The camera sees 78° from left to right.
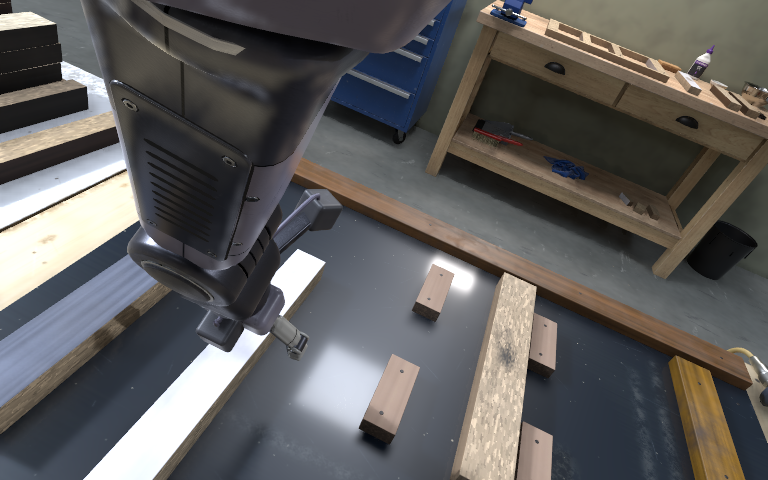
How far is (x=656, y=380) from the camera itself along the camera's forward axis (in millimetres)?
644

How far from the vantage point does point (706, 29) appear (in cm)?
244.6

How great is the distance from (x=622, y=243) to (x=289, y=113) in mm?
3007

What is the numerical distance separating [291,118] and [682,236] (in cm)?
281.9

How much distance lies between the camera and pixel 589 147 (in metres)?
2.918

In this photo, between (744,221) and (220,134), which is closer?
(220,134)

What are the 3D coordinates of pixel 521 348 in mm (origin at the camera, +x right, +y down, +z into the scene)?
(165, 130, 570)

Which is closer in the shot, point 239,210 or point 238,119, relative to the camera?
point 238,119

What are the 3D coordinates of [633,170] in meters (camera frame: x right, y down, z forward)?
(1.524, -0.424, 2.901)

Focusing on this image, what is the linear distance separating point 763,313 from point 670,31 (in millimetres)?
1605

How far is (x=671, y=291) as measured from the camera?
2.486 metres

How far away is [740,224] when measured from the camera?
2855 millimetres

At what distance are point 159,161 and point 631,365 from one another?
27.05 inches

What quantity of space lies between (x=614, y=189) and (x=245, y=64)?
9.669 ft

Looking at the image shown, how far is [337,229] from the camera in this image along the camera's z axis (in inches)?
27.47

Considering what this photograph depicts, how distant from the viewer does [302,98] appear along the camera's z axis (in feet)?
0.294

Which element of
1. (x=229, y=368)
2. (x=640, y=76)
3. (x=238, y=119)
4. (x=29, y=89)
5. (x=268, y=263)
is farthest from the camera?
(x=640, y=76)

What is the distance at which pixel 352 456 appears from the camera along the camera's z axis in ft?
1.428

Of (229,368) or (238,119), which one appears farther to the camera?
(229,368)

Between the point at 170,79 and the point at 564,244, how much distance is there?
8.677 ft

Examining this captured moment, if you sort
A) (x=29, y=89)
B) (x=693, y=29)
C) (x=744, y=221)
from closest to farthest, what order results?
(x=29, y=89) → (x=693, y=29) → (x=744, y=221)

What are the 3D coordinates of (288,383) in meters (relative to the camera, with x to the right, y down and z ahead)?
(-0.095, 0.143, 0.475)

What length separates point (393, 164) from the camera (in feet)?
8.790
